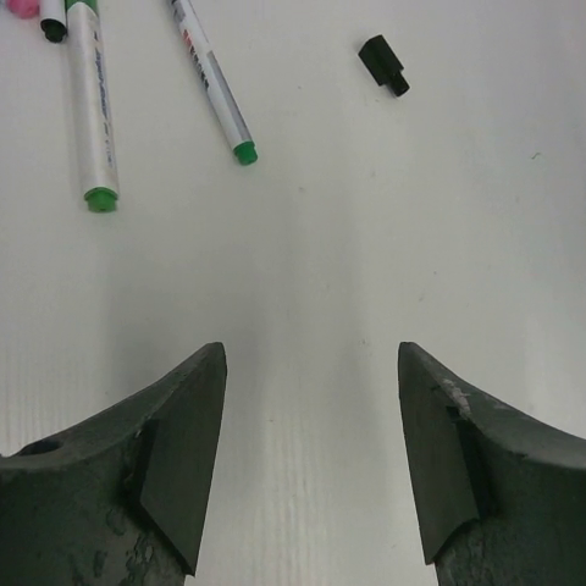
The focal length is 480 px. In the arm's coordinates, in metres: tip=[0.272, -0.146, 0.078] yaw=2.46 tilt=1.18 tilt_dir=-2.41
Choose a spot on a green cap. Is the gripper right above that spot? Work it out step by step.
Green cap: pixel (245, 155)
Going straight down, the gripper lands at: (257, 374)
Error right in the picture: about -0.011 m
Error up in the picture: about 0.098 m
Picture right, in the arm's axes = (cos(yaw), sin(yaw)) = (cos(2.46), sin(2.46)) = (-0.777, 0.630)
Picture up, in the arm's axes = (-sin(yaw), cos(yaw)) = (-0.630, -0.777)
Move = error right * picture right + error up * picture up = -0.011 * (-0.777, 0.630) + 0.098 * (-0.630, -0.777) = (-0.053, -0.083) m
New position = tip + move = (0.272, -0.146) + (-0.053, -0.083) = (0.219, -0.229) m
Distance to move = sqrt((-0.053)^2 + (-0.083)^2) = 0.098 m
Lined up (within 0.02 m)? 0.098 >= 0.02, so no
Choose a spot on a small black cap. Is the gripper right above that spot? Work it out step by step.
Small black cap: pixel (376, 54)
Going straight down, the gripper lands at: (257, 374)
Error right in the picture: about 0.057 m
Error up in the picture: about 0.172 m
Picture right, in the arm's axes = (cos(yaw), sin(yaw)) = (cos(2.46), sin(2.46)) = (-0.777, 0.630)
Picture up, in the arm's axes = (-sin(yaw), cos(yaw)) = (-0.630, -0.777)
Move = error right * picture right + error up * picture up = 0.057 * (-0.777, 0.630) + 0.172 * (-0.630, -0.777) = (-0.153, -0.098) m
New position = tip + move = (0.272, -0.146) + (-0.153, -0.098) = (0.119, -0.244) m
Distance to move = sqrt((-0.153)^2 + (-0.098)^2) = 0.182 m
Lined up (within 0.02 m)? 0.182 >= 0.02, so no
